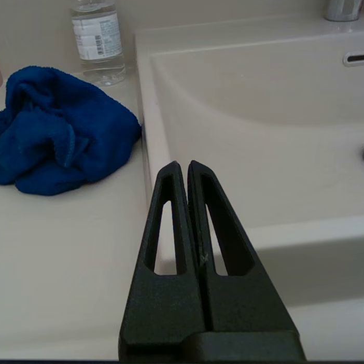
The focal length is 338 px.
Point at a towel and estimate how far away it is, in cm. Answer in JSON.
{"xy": [58, 131], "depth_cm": 26.7}
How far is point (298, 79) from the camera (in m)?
0.462
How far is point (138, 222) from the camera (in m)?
0.274
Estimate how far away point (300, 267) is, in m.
0.174
